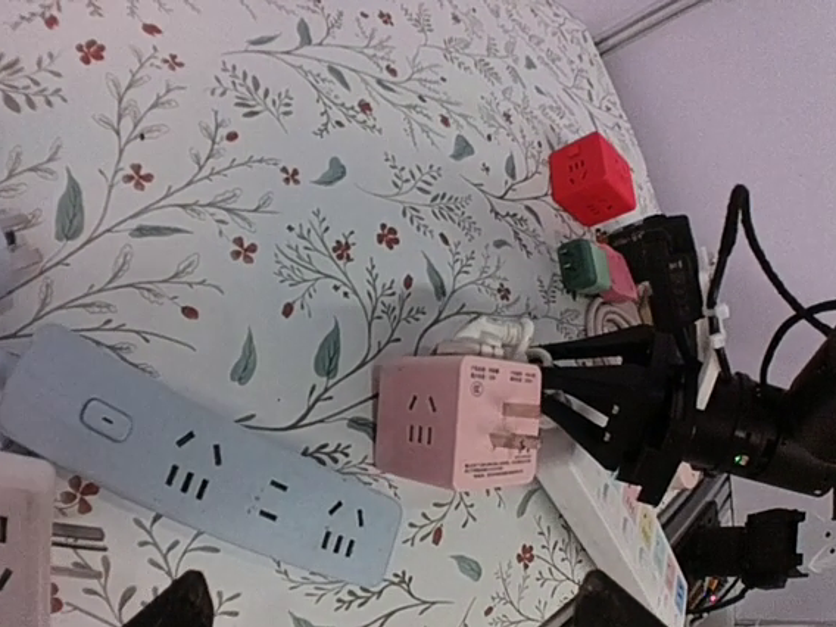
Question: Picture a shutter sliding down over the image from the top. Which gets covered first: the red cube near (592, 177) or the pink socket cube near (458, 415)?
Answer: the red cube

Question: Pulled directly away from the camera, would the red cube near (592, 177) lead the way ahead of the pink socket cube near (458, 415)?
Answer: yes

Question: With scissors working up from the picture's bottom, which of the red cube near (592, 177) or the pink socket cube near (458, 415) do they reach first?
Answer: the pink socket cube

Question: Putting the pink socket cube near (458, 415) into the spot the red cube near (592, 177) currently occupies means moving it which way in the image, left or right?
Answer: right

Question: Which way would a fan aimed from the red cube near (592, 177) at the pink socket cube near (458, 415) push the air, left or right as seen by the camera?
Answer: left

